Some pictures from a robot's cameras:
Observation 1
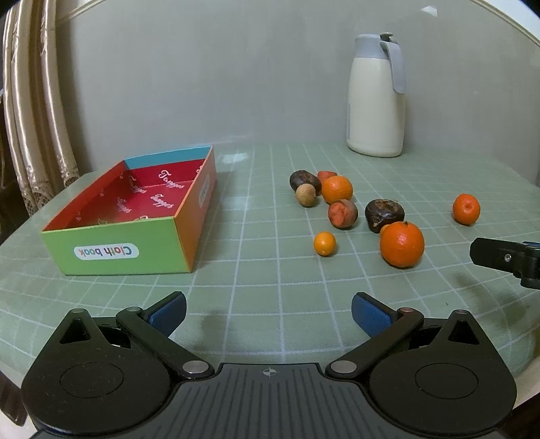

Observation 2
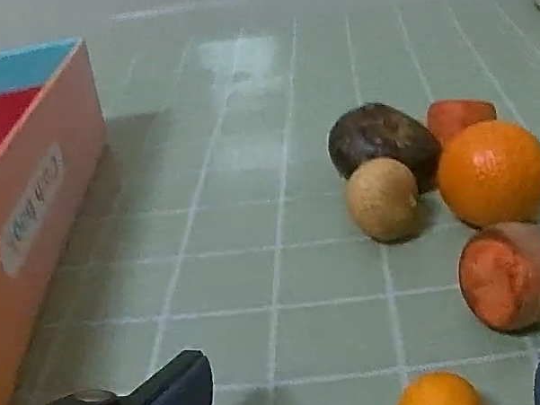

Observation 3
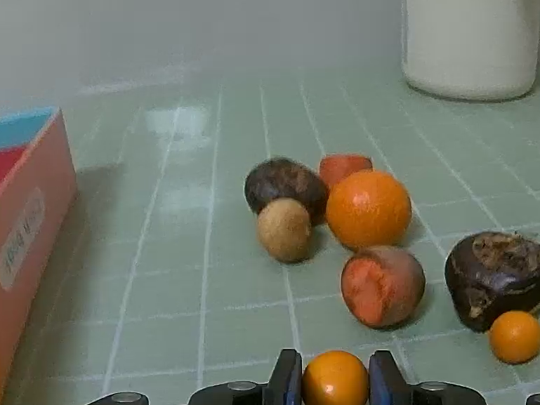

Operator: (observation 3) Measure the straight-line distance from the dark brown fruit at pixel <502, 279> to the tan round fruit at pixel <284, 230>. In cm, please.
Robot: 9.7 cm.
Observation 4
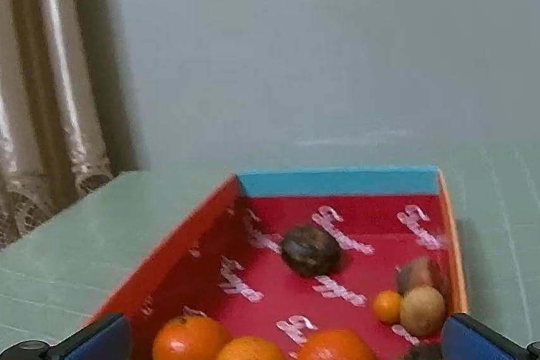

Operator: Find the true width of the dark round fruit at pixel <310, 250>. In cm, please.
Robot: 4.5 cm.
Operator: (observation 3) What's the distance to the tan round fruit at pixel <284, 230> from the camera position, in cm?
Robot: 23.1 cm.
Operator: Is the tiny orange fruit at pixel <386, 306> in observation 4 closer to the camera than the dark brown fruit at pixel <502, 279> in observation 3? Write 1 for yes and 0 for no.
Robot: 0
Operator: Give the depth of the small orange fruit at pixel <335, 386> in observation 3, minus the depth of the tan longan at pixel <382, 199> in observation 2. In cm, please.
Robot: -8.1 cm.
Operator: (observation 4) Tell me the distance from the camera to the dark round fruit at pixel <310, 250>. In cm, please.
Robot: 32.6 cm.
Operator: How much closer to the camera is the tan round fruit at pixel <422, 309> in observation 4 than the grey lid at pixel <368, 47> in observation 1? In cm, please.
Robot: 12.0 cm.
